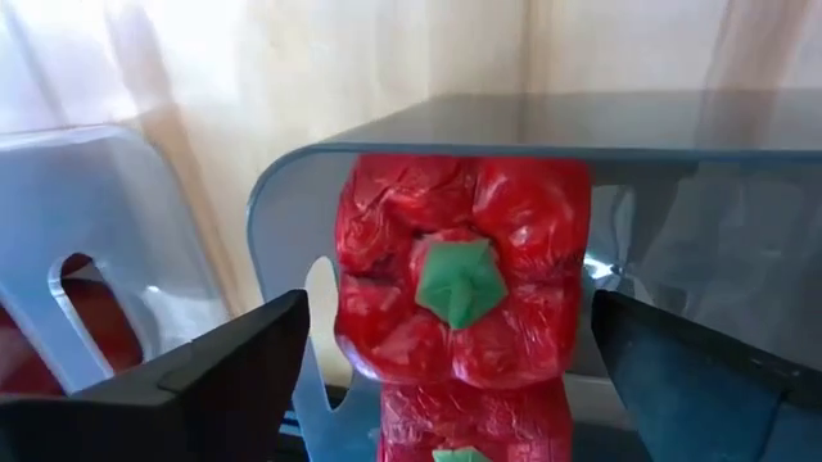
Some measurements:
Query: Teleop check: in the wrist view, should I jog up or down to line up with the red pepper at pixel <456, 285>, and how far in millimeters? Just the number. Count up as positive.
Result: 15
